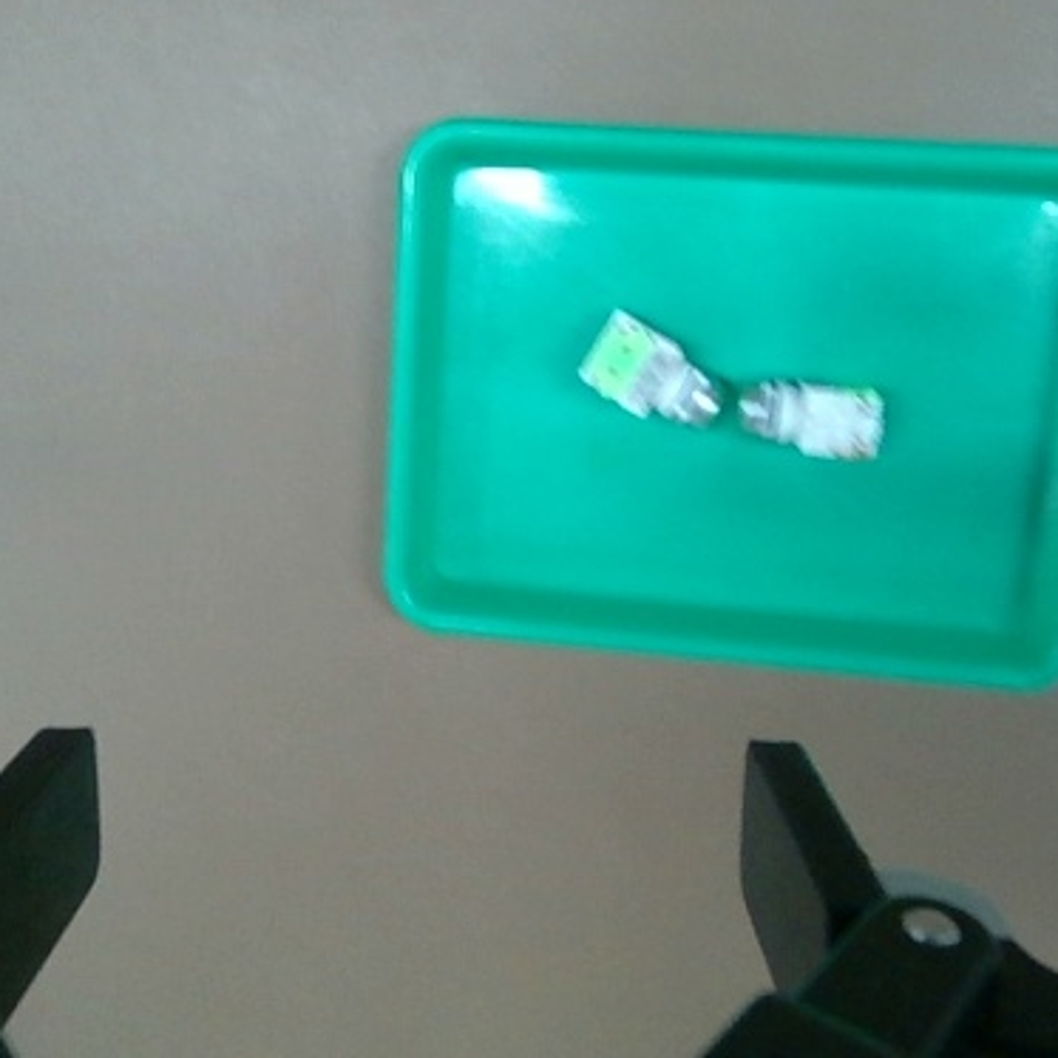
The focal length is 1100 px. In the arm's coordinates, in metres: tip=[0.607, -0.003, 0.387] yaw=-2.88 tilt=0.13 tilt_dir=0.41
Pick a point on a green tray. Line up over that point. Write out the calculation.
Green tray: at (965, 279)
Going straight down, the gripper lands at: (571, 428)
Error right in the image ≈ 0.187 m
Error up in the image ≈ 0.071 m
Image right, in the arm's axes = (cos(yaw), sin(yaw)) = (cos(-2.88), sin(-2.88)) = (-0.966, -0.259)
Image up, in the arm's axes = (-sin(yaw), cos(yaw)) = (0.259, -0.966)
Move = error right × image right + error up × image up = 0.187 × (-0.966, -0.259) + 0.071 × (0.259, -0.966) = (-0.162, -0.117) m
New position = tip + move = (0.607, -0.003) + (-0.162, -0.117) = (0.445, -0.120) m
Length of the move = √((-0.162)² + (-0.117)²) = 0.200 m
Already lined up (within 0.02 m)? 0.200 ≥ 0.02, so no
